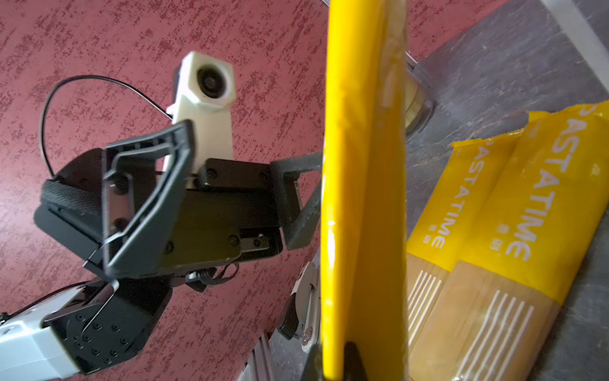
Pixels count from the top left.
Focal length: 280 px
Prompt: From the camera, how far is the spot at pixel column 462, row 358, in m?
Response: 0.189m

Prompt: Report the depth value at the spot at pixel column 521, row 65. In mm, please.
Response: 338mm

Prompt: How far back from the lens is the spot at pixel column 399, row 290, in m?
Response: 0.080m

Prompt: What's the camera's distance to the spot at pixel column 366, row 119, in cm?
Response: 7.7cm

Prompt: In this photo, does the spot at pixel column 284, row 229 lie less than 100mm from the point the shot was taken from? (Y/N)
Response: N

